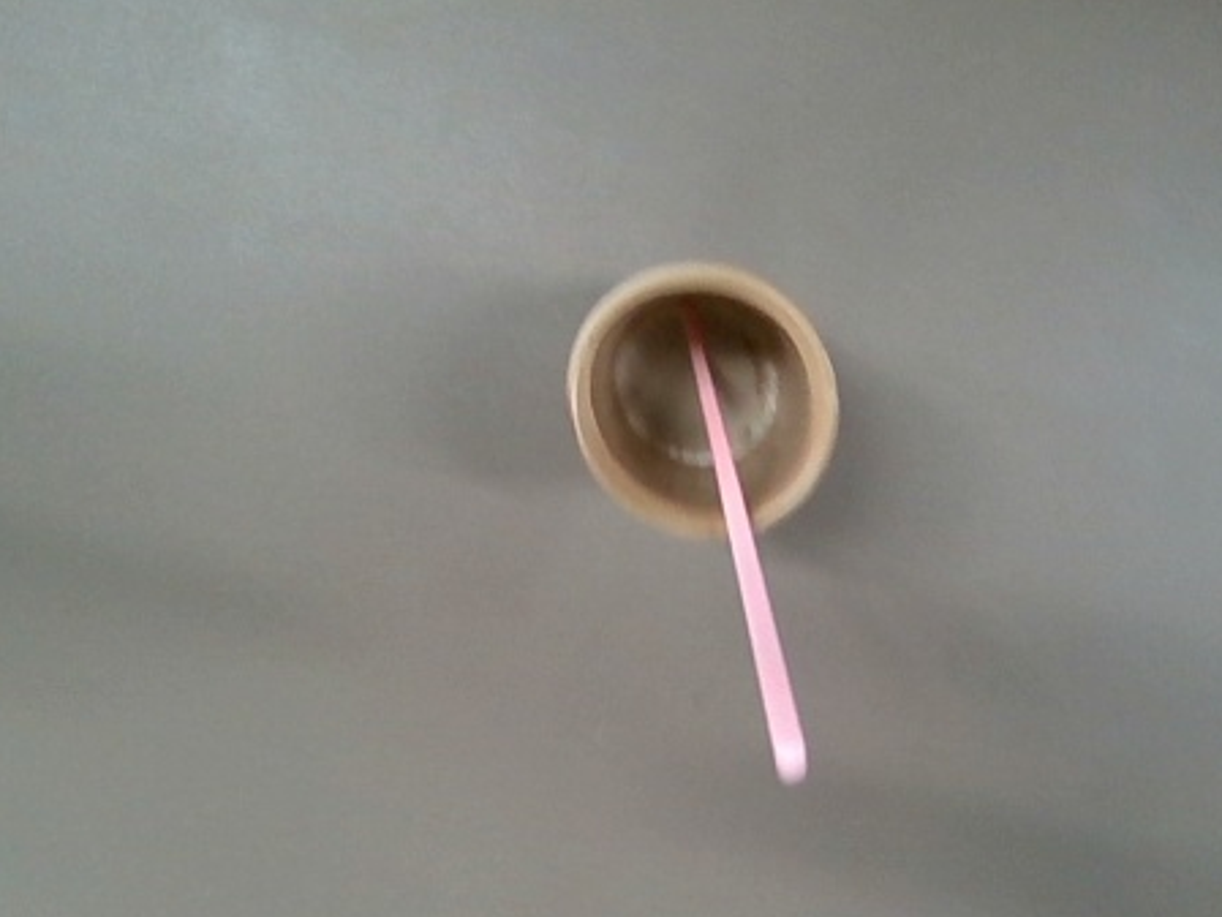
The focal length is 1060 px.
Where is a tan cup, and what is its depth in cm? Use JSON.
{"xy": [630, 374], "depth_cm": 42.8}
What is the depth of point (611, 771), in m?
0.48
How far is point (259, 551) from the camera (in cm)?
46.7
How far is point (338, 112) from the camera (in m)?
0.42
